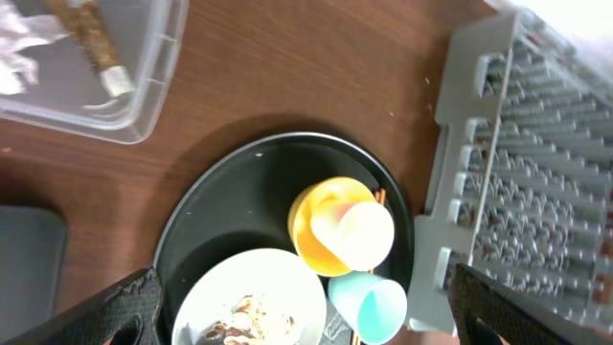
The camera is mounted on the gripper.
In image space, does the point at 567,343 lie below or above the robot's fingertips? below
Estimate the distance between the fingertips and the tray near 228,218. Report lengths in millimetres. approx. 282 millimeters
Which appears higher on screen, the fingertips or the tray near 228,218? the tray near 228,218
